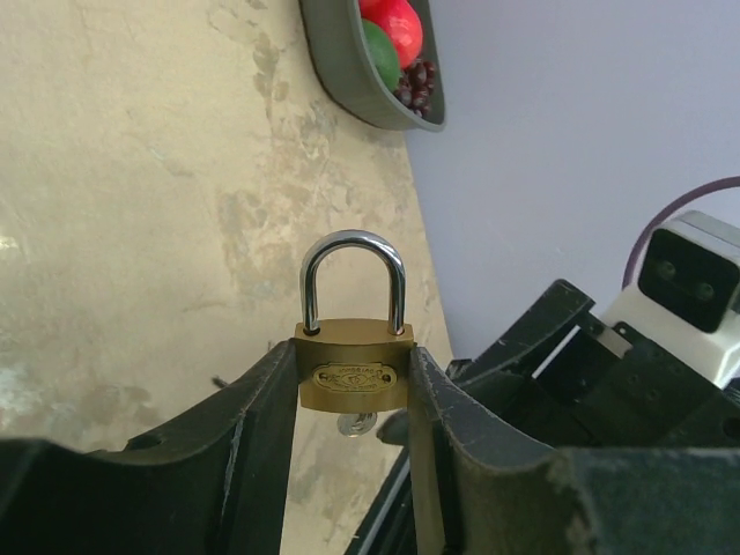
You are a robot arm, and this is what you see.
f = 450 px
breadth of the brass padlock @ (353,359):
3.0 cm
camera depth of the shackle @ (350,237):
12.4 cm
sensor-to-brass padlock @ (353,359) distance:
13.9 cm
